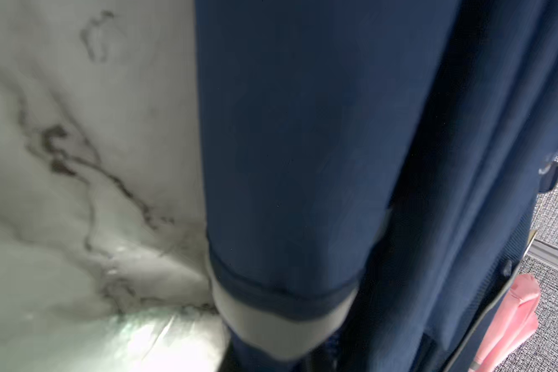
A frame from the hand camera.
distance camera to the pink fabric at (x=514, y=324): 33.7 centimeters.
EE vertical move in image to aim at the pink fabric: Down.
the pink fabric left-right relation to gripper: Right.
